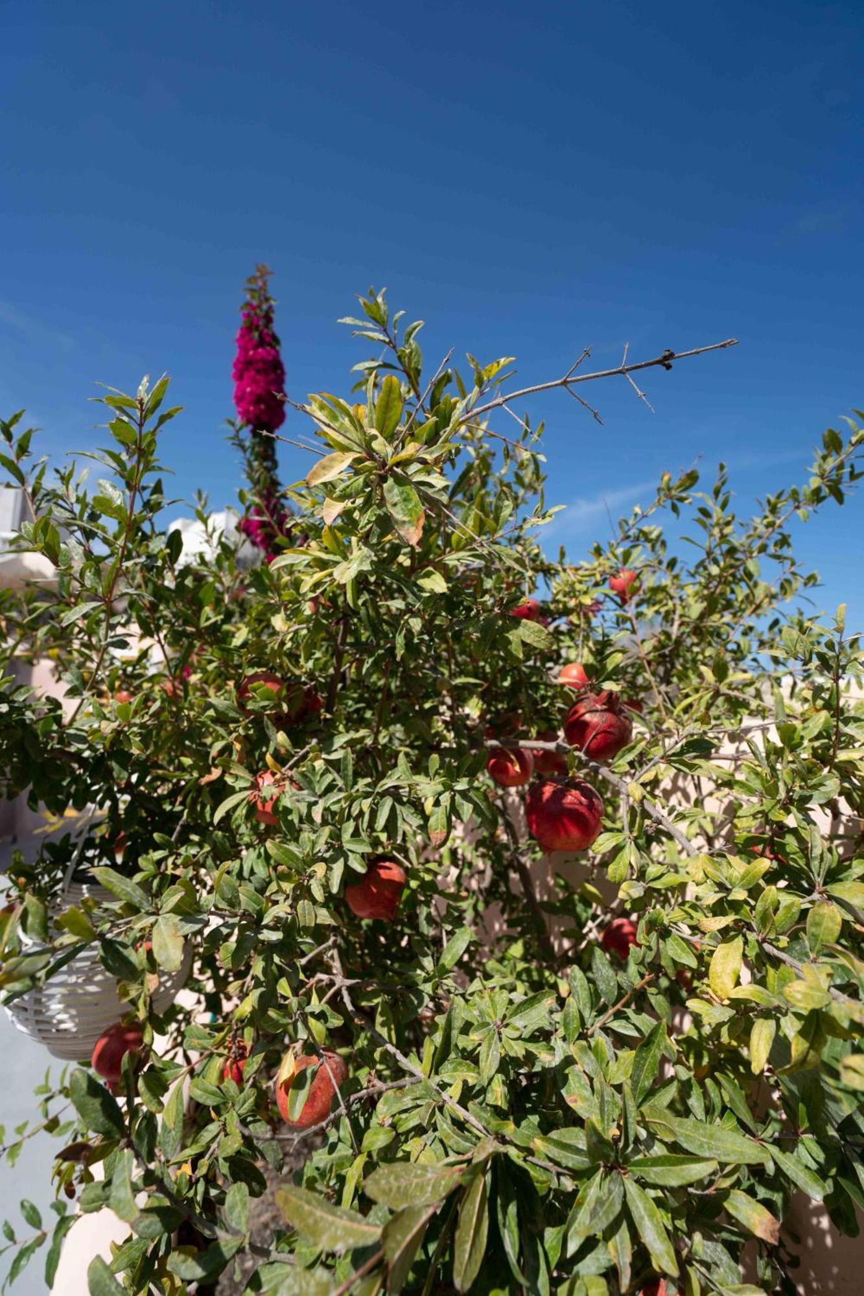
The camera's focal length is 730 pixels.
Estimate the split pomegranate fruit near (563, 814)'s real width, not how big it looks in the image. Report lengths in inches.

3.1

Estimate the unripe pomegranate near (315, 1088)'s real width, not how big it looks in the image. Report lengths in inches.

2.9

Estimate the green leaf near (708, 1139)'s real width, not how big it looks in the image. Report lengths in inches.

0.7

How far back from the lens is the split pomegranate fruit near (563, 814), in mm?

742

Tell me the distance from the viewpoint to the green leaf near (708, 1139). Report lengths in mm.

429

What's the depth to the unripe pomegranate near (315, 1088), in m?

0.632

